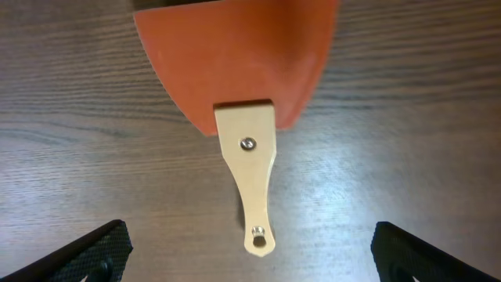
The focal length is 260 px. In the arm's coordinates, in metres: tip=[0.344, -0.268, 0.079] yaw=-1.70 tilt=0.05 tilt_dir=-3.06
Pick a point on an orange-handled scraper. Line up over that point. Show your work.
Orange-handled scraper: at (237, 51)
Going straight down, the gripper lands at: (247, 146)
Error right in the picture ~ -0.005 m
Error up in the picture ~ 0.055 m
Picture right, in the arm's axes = (cos(yaw), sin(yaw)) = (cos(-1.70), sin(-1.70)) = (-0.129, -0.992)
Picture up, in the arm's axes = (-sin(yaw), cos(yaw)) = (0.992, -0.129)
Move = error right * picture right + error up * picture up = -0.005 * (-0.129, -0.992) + 0.055 * (0.992, -0.129) = (0.055, -0.002) m
Goal = tip + move = (0.344, -0.268) + (0.055, -0.002) = (0.399, -0.270) m
Distance to move = sqrt(0.055**2 + (-0.002)**2) = 0.055 m
Already lined up (within 0.02 m)? 0.055 >= 0.02, so no
